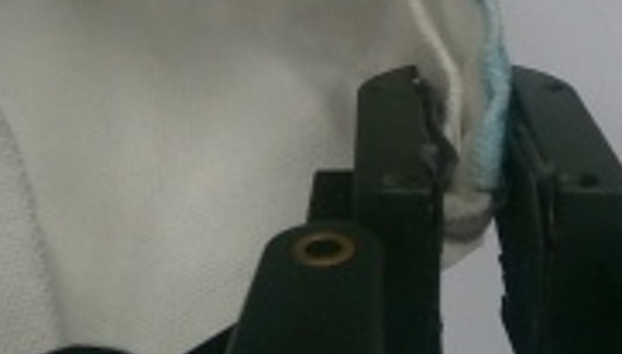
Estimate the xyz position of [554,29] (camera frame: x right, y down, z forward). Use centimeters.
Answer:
(7.9, -4.8, 23.2)

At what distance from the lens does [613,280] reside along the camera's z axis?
0.240 feet

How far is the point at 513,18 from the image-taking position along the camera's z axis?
23.3 cm

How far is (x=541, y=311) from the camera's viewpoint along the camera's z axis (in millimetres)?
78

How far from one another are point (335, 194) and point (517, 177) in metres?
0.02

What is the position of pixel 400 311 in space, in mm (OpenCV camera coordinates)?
(10, 14, 80)

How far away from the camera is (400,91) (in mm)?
104

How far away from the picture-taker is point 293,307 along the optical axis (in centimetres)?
6.5

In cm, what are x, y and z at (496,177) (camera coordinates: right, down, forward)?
(2.3, 0.0, 9.2)

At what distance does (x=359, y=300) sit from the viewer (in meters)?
0.07

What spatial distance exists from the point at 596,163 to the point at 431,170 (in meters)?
0.02

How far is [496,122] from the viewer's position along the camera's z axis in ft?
0.30

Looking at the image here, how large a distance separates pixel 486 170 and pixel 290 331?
40 mm

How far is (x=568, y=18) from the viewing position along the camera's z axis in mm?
233

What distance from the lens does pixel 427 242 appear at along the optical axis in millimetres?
80
